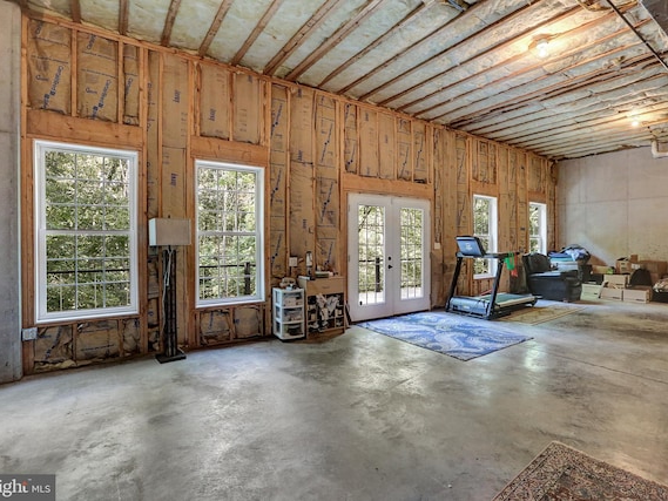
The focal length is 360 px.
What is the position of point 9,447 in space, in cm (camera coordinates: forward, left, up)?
(242, 208, -127)

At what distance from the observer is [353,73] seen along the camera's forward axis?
4.98 m

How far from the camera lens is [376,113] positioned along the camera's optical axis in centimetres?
617

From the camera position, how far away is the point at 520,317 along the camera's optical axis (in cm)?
614

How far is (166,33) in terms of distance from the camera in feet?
13.5

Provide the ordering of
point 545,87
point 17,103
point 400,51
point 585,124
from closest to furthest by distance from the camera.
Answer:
point 17,103, point 400,51, point 545,87, point 585,124

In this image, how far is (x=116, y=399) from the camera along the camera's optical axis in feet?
10.3

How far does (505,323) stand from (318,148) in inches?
161

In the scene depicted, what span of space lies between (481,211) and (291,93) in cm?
506

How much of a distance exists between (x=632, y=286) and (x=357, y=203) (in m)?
6.75

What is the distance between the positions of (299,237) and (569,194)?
812cm

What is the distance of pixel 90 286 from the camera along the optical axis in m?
4.19

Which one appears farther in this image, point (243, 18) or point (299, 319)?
point (299, 319)

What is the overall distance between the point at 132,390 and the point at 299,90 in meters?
4.36

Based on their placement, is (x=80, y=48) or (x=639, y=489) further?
(x=80, y=48)

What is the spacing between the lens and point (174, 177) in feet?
14.8

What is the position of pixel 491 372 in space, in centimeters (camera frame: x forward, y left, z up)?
(360, -160, -124)

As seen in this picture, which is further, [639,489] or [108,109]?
[108,109]

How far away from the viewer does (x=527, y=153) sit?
29.3 feet

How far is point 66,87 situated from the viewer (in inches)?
156

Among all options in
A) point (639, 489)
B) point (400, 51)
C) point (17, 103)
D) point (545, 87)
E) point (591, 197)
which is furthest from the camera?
point (591, 197)

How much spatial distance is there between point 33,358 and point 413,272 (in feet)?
17.7

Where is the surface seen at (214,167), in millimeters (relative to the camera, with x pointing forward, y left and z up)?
(4838, 1569, 1099)
